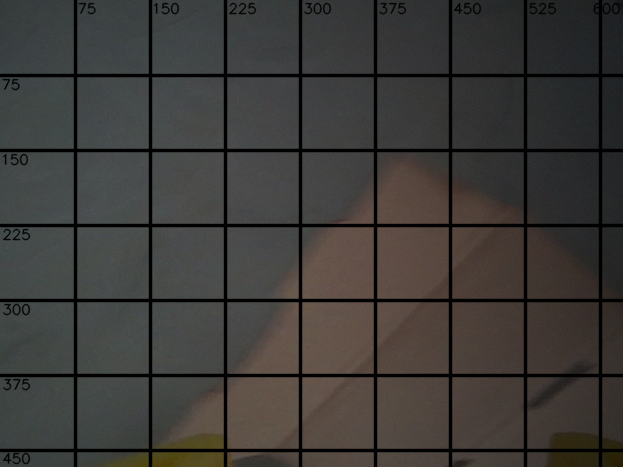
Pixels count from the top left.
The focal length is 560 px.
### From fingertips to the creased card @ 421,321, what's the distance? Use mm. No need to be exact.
47 mm

